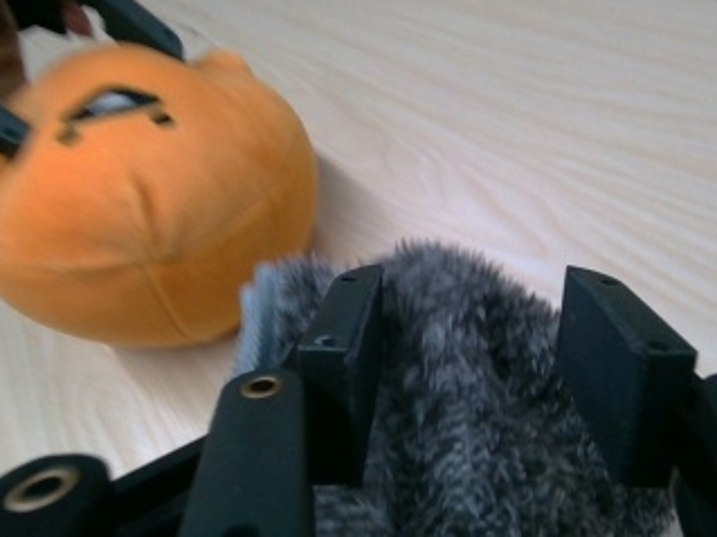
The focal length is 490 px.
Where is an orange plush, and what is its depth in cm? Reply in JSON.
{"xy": [151, 194], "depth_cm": 14.9}
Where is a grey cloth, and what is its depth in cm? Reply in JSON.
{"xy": [486, 466], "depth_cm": 8.5}
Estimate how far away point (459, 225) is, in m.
0.225
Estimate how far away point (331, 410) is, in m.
0.069
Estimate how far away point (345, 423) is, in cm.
6.9
